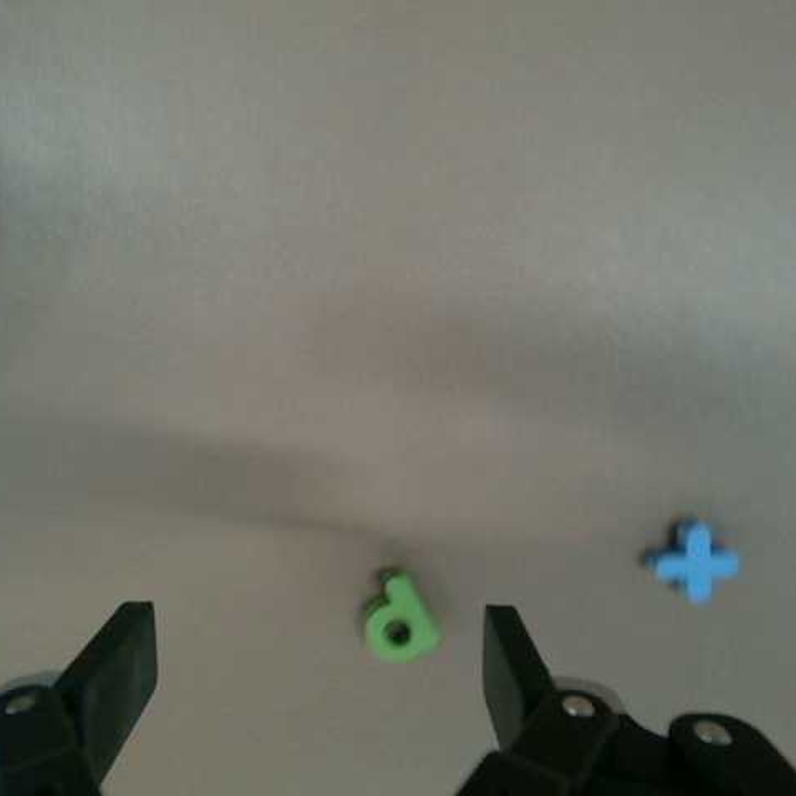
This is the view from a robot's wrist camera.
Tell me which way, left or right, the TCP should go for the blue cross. right
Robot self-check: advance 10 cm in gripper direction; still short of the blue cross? no
